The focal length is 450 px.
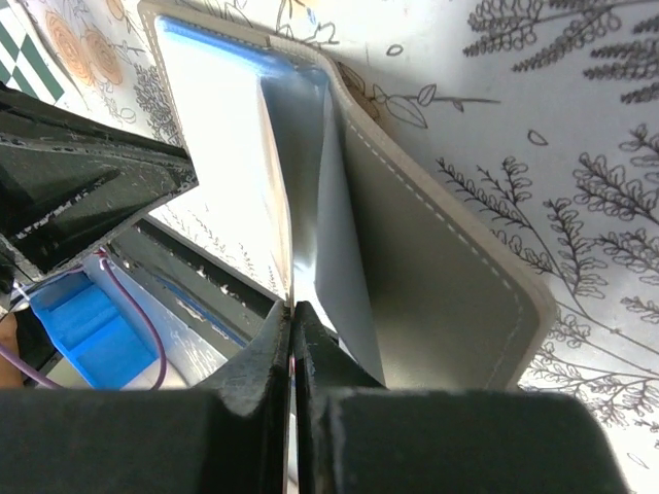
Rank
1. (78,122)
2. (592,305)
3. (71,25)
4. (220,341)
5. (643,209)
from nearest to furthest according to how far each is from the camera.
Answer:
1. (643,209)
2. (592,305)
3. (78,122)
4. (71,25)
5. (220,341)

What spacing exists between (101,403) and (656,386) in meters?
0.123

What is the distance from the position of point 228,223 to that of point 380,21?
13.5 cm

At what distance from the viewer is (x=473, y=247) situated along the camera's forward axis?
0.359 ft

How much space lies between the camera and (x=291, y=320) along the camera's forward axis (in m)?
0.124

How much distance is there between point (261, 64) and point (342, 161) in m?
0.036

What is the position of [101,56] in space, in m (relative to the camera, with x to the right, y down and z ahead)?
(-0.109, -0.092, 0.205)

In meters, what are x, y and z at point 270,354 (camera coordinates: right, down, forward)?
(-0.013, 0.023, 0.095)

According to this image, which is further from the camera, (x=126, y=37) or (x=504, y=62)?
(x=126, y=37)

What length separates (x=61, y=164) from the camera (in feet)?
0.542

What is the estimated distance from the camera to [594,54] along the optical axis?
3.04 inches

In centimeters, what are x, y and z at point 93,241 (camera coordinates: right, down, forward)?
(-10.3, -0.2, 18.6)

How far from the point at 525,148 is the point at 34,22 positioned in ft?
0.890

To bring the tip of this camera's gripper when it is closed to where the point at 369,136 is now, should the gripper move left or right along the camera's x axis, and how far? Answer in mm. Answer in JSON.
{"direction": "right", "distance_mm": 22}

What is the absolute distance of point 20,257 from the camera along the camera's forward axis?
16.7cm

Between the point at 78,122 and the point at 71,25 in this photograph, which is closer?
the point at 78,122

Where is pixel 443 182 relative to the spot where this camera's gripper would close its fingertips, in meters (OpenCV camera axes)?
(0.040, -0.036, -0.034)

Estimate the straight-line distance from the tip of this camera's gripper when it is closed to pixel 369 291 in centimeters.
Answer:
2.7

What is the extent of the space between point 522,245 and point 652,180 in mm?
32

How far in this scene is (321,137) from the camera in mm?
129

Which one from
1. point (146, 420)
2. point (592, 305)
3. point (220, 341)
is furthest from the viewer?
point (220, 341)

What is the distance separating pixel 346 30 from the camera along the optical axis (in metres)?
0.106

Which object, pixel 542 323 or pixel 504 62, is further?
pixel 542 323

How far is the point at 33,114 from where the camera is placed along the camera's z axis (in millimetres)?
162

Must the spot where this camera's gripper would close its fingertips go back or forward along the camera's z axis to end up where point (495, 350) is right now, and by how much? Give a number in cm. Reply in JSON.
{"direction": "back", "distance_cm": 2.7}

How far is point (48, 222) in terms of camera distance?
0.175 m

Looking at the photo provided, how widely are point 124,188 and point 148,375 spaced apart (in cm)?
68.0
